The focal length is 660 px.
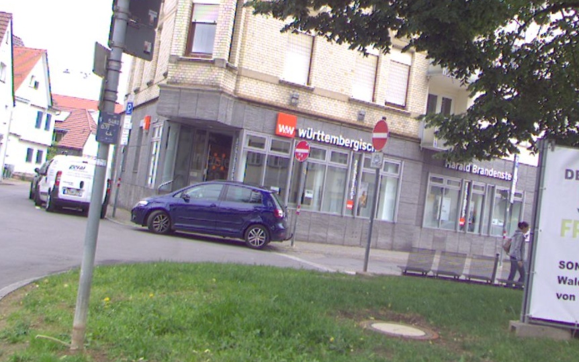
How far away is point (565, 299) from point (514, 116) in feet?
18.5

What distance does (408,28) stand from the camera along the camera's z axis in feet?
34.1

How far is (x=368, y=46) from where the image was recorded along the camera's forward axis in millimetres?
10807

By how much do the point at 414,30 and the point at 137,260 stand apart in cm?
577

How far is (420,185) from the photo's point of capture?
78.7 feet

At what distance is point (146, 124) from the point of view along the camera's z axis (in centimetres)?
2378

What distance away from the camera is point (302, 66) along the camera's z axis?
21378mm

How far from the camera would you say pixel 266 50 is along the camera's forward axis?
20.5m

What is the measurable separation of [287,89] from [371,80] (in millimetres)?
3518

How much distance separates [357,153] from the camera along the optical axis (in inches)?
881

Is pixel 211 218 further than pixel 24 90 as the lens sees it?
No

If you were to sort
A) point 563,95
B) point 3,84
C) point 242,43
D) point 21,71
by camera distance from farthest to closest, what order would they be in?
point 21,71 > point 3,84 > point 242,43 > point 563,95

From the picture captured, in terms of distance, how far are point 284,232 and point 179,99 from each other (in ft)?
16.9

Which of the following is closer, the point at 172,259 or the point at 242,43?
the point at 172,259

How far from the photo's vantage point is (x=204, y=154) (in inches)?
987

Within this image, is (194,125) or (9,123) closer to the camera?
(194,125)

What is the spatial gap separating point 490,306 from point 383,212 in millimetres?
15162

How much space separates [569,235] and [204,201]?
11.6m

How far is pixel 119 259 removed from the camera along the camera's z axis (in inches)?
432

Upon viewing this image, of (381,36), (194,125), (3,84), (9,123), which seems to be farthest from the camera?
(9,123)

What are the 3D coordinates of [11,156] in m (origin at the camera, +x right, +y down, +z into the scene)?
(-21.24, -1.84, 51.90)

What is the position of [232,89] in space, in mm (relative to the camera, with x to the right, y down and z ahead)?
(-1688, -2629, 19869)

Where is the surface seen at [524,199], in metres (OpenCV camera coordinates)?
(9.76, 0.73, 27.07)
